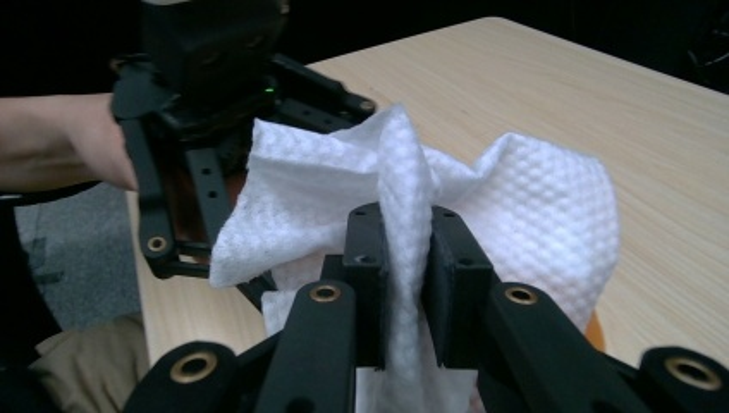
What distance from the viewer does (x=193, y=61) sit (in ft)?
0.407

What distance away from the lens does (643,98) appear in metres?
0.411

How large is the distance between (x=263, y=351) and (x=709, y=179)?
39.7 centimetres

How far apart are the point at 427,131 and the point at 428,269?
1.039 ft

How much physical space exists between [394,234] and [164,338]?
0.210 m

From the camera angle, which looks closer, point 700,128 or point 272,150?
point 272,150

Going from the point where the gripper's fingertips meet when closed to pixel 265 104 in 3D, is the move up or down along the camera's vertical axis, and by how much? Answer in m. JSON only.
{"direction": "up", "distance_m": 0.051}

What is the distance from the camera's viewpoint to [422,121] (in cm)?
40.0

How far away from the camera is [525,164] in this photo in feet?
0.353

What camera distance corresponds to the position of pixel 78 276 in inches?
43.94

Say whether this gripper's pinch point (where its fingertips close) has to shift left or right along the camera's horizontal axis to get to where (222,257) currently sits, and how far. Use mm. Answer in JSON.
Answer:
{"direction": "left", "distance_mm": 46}

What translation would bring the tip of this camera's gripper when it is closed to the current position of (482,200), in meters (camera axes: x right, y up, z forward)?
(0.027, 0.008, 0.002)

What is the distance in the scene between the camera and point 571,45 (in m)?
0.525

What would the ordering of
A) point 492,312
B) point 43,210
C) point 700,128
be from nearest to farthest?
1. point 492,312
2. point 700,128
3. point 43,210

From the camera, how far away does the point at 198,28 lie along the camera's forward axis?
11.9cm

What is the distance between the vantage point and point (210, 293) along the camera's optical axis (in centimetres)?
25.6

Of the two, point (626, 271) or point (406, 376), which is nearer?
point (406, 376)

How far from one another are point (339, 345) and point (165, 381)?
2.4cm

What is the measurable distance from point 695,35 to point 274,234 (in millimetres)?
1648

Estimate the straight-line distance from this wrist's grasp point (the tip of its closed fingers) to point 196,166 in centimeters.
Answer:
8.0

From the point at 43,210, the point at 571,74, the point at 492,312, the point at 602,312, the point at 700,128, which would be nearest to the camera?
the point at 492,312

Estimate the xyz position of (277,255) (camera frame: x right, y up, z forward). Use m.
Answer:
(-0.024, -0.013, 0.102)

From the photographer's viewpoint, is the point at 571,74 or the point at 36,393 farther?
the point at 571,74

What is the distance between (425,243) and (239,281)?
2.15 inches

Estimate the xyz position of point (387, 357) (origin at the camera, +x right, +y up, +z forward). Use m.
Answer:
(0.005, -0.034, 0.083)

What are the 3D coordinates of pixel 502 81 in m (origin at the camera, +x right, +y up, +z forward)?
(0.170, 0.153, 0.458)

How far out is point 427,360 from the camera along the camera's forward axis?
8.4 cm
